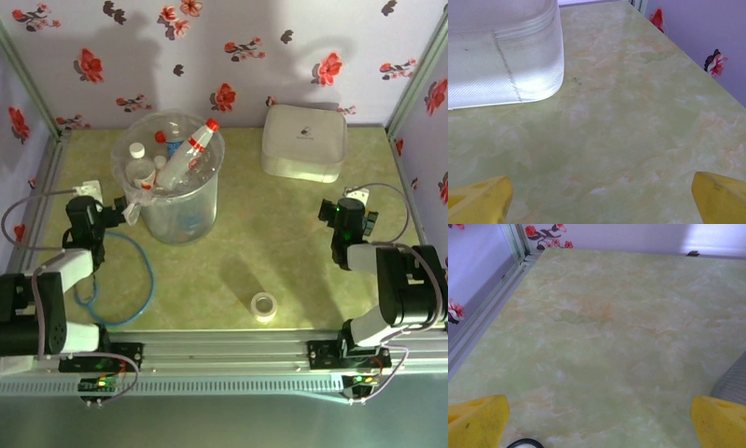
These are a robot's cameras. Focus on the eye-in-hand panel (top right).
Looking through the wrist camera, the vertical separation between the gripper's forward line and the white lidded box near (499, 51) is 5 centimeters up.
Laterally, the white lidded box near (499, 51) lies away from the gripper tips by 9 centimeters left.
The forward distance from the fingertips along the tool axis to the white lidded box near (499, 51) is 9 centimeters.
